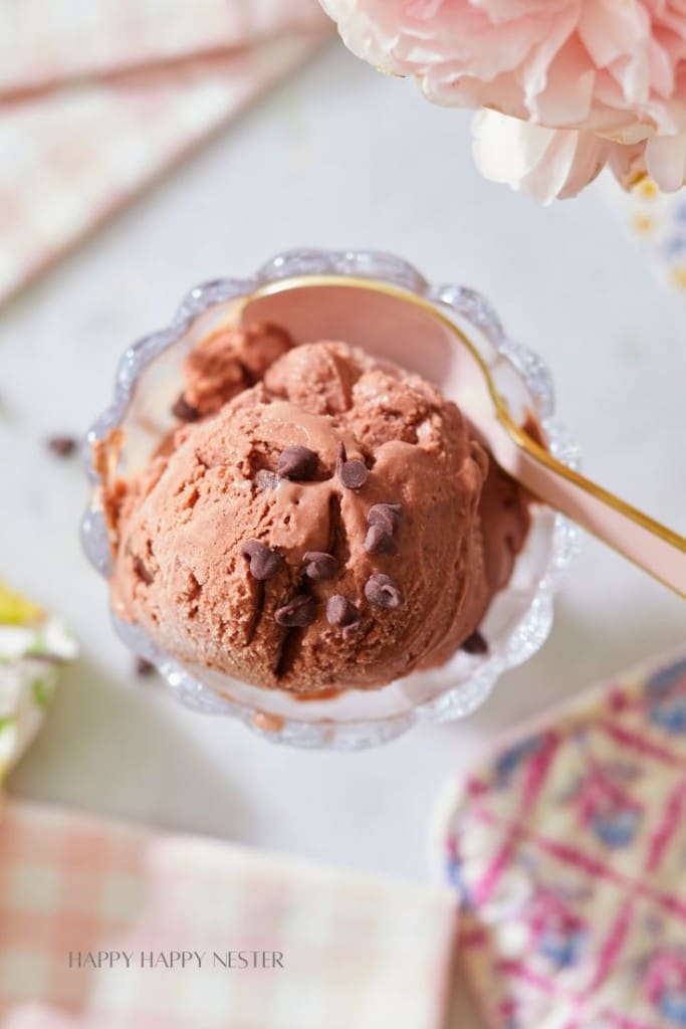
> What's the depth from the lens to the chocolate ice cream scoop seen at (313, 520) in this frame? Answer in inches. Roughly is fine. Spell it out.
twelve inches
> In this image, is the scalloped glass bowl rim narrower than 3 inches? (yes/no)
no
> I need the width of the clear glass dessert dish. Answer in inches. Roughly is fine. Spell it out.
four inches
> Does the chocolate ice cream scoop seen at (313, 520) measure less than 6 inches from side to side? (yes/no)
yes
